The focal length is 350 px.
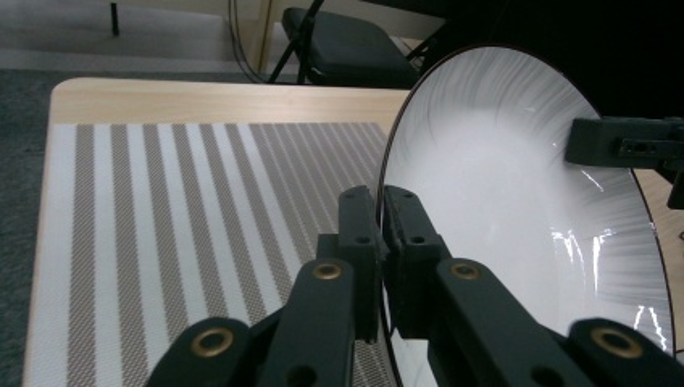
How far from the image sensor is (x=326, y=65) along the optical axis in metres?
0.97

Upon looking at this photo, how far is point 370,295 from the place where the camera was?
78 mm

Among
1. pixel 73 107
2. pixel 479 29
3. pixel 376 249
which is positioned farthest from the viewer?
pixel 479 29

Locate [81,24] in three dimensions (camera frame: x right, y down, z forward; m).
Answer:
(-1.091, -0.702, 1.447)

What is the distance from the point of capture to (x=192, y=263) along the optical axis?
232mm

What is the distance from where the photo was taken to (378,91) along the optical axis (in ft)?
1.53

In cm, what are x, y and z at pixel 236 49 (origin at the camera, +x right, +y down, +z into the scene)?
(-46.5, -62.8, 152.0)

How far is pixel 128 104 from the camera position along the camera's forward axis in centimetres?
31.0

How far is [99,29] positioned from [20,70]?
39.6cm

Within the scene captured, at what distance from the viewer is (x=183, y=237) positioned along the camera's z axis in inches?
9.52

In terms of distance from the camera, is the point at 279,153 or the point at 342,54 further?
the point at 342,54

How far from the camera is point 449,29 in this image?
4.772 feet

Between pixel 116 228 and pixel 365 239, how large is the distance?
21.7 cm

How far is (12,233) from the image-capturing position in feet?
2.71

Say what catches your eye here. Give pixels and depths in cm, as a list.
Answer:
- white plate [517,234]: 18.5 cm

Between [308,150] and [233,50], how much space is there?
154.1 centimetres

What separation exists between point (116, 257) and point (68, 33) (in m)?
1.66

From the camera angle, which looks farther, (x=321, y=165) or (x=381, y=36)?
(x=381, y=36)
